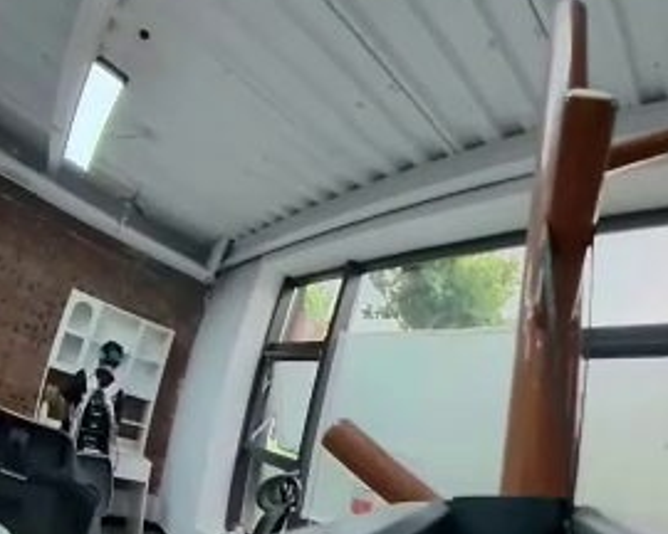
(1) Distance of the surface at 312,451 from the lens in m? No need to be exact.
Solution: 2.5 meters.
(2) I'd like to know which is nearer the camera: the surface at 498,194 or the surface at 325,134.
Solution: The surface at 498,194.
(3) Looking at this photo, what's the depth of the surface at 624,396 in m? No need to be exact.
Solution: 1.1 meters.
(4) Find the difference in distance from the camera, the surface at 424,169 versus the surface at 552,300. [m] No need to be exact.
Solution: 2.1 meters.
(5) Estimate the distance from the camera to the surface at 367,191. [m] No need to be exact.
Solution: 2.6 meters.
